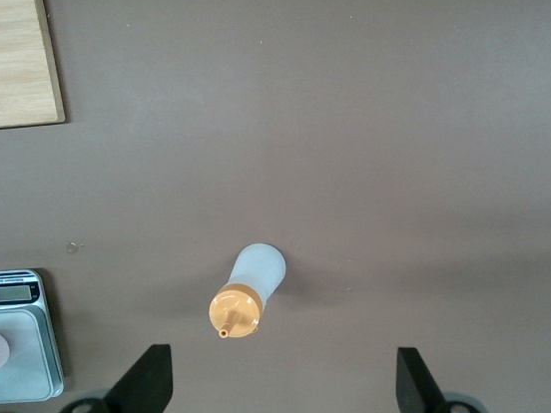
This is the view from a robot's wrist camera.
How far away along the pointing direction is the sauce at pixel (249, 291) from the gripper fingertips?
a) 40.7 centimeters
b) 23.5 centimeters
b) 23.5 centimeters
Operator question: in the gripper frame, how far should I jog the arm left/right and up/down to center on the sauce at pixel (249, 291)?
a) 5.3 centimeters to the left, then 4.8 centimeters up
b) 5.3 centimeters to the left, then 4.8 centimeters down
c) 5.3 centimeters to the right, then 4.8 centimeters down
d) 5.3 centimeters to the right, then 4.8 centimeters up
b) 5.3 centimeters to the left, then 4.8 centimeters down
